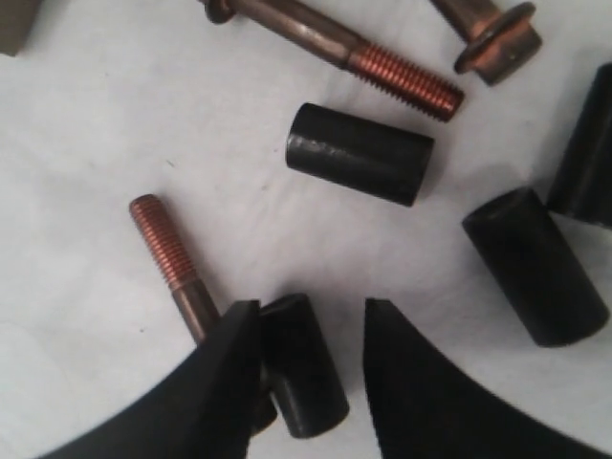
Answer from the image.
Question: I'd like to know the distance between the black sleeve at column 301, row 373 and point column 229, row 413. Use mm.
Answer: 35

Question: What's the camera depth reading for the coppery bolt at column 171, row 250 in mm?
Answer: 127

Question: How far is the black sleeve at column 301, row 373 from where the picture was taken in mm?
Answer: 115

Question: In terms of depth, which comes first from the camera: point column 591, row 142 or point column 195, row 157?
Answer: point column 591, row 142

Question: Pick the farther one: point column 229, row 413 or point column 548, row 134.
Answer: point column 548, row 134

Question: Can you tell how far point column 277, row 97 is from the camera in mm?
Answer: 126

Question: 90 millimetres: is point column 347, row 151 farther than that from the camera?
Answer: yes

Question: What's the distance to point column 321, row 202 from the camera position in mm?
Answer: 126

